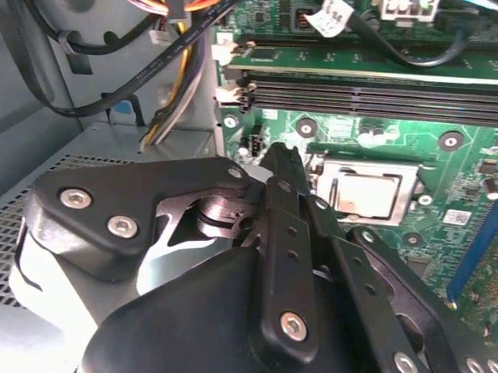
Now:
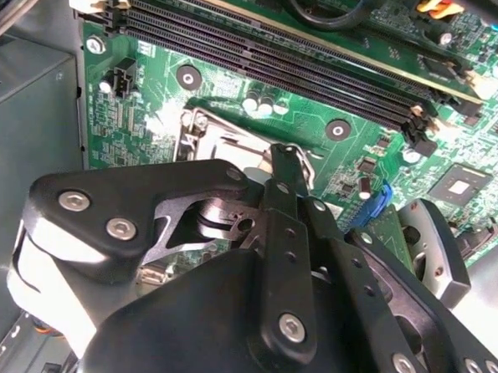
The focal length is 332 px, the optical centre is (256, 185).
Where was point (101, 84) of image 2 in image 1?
[240, 149]
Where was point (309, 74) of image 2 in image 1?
[413, 101]
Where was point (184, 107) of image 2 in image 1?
[305, 152]
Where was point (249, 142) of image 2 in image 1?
[367, 170]
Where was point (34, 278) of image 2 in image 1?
on the gripper
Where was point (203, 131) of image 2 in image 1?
[323, 168]
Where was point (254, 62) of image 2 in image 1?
[362, 103]
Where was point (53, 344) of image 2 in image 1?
hidden
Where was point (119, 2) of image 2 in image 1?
[248, 86]
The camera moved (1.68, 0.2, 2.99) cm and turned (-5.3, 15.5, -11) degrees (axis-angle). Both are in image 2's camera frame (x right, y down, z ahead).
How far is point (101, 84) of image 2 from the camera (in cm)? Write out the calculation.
Match in image 1: (240, 149)
Lens distortion: small
Without the rotation = (240, 149) rotated by (5.3, -15.5, 11) degrees = (157, 103)
Shift in x = 157 - 101 = 56 px
Pixels from centre = 157 - 256 = -99 px
Depth = (focal length · move right - pixels from centre · move ahead) / shift = (332 · 1.68 - (-99) · 2.99) / 56 = (557.76 - (-296.01)) / 56 = 853.77 / 56 = 15.2 cm
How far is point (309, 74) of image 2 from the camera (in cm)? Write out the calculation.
Match in image 1: (413, 101)
Lens distortion: small
Without the rotation = (413, 101) rotated by (5.3, -15.5, 11) degrees = (331, 98)
Shift in y = 98 - 74 = 24 px
Pixels from centre = 98 - 185 = -87 px
Depth = (focal length · move down - pixels from centre · move ahead) / shift = (332 · 0.2 - (-87) · 2.99) / 24 = (66.4 - (-260.13)) / 24 = 326.53 / 24 = 13.6 cm
